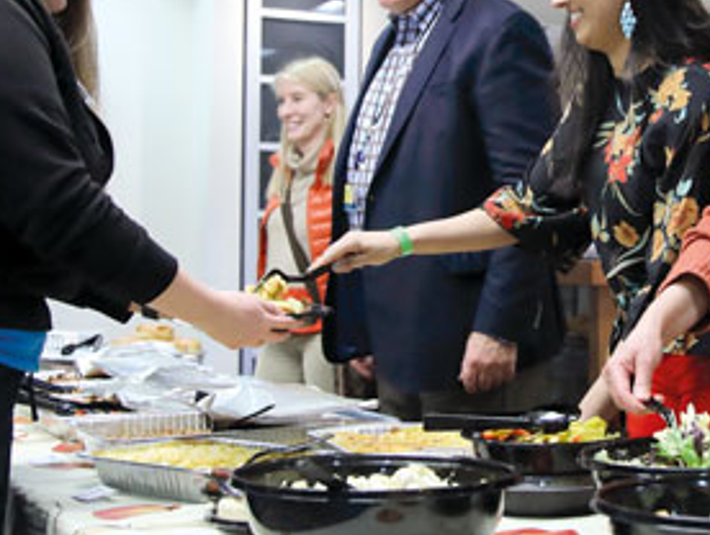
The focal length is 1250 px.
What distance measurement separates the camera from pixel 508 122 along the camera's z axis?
2.29 metres

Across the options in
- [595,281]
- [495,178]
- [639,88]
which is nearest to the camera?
[639,88]

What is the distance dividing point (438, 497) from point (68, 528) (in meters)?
0.54

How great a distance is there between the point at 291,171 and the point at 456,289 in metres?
1.95

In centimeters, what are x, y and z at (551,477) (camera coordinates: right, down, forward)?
(19, 21, 124)

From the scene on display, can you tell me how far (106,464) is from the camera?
147 cm

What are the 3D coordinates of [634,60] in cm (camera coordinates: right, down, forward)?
(41, -30, 180)

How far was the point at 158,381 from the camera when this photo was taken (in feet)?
7.43

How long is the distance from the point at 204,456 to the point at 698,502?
2.37ft

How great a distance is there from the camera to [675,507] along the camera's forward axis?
910mm

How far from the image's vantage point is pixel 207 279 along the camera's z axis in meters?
6.11

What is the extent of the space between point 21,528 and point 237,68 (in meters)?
4.71

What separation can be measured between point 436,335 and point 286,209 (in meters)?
1.72

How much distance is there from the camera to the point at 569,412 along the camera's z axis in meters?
1.66

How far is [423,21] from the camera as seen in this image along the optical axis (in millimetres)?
2486

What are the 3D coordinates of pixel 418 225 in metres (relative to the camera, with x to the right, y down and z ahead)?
(0.11, -0.08, 2.21)

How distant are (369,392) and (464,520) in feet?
6.65

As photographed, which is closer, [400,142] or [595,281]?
[400,142]

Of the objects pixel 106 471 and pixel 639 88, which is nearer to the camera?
pixel 106 471

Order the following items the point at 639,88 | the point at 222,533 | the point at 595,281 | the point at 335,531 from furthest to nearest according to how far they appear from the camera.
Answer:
the point at 595,281 → the point at 639,88 → the point at 222,533 → the point at 335,531

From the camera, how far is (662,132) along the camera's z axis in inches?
64.5

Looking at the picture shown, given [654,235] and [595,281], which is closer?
[654,235]

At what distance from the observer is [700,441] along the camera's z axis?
3.48 ft
